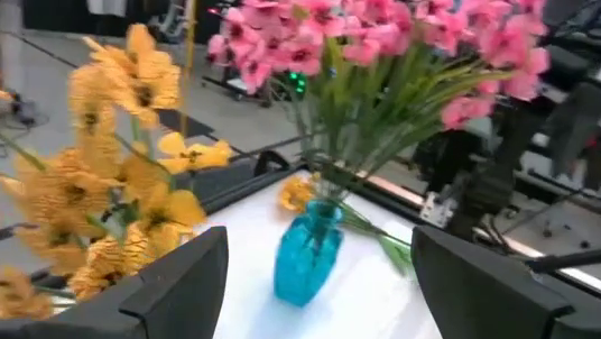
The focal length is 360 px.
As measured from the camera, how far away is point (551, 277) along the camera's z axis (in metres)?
0.71

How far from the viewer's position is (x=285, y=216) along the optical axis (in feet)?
2.10

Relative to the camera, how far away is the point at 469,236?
0.75 m

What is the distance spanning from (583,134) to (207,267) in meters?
0.33

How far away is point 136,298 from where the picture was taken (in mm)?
63

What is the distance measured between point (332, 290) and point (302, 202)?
20.0 centimetres

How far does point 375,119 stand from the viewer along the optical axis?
1.126ft

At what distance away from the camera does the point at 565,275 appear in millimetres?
736

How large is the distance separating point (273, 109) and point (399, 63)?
4480 millimetres

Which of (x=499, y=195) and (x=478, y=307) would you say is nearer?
(x=478, y=307)

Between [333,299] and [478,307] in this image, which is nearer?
[478,307]

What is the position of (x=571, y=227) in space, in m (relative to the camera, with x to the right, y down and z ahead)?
(2.702, 0.580, 3.688)

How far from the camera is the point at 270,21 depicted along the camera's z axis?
27.9 cm

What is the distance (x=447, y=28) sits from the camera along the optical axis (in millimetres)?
266

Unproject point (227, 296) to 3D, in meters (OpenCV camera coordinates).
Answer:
(-0.088, 0.153, 0.426)

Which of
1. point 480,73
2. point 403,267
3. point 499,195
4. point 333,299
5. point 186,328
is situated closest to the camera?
point 186,328

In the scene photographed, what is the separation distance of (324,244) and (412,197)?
0.53 m

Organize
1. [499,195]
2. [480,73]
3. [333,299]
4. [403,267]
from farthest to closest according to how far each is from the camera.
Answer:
1. [499,195]
2. [403,267]
3. [333,299]
4. [480,73]

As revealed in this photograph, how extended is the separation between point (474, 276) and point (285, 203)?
568 mm

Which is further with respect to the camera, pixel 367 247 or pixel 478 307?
pixel 367 247

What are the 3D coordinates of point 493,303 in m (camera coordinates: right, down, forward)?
(0.037, 0.026, 0.070)

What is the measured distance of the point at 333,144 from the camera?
358 millimetres

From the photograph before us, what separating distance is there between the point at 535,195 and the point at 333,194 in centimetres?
114.4
